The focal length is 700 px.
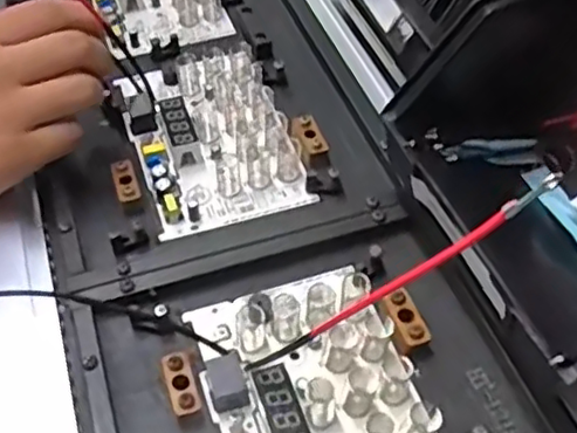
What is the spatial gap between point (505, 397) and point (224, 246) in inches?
5.92

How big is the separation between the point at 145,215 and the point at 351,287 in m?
0.120

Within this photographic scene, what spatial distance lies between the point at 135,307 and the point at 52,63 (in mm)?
132

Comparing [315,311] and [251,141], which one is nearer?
[315,311]

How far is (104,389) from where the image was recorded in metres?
0.312

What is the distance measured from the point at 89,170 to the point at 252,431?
191 mm

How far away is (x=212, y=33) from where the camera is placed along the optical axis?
489 millimetres

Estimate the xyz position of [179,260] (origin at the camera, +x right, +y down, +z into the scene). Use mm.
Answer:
(-57, 23, 359)

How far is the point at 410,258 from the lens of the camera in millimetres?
364

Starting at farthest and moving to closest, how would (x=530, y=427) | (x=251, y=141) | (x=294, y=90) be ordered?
(x=294, y=90), (x=251, y=141), (x=530, y=427)

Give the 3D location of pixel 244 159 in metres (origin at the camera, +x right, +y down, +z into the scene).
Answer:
(-0.026, -0.033, 0.408)

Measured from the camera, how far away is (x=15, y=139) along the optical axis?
0.340 meters

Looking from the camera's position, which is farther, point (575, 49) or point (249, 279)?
point (575, 49)

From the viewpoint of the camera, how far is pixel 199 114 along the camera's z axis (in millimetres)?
424

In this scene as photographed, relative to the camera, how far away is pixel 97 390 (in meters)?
0.310

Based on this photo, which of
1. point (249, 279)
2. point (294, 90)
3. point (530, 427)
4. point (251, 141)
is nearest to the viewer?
point (530, 427)

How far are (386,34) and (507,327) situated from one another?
19.0cm

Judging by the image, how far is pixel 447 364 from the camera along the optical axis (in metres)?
0.334

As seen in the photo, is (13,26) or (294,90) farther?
(294,90)

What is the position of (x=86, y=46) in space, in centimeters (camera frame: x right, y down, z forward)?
(-10.6, -8.9, 35.6)

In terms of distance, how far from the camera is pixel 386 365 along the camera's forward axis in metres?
0.321

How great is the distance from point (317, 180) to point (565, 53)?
0.174 metres

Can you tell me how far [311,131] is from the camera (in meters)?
0.409
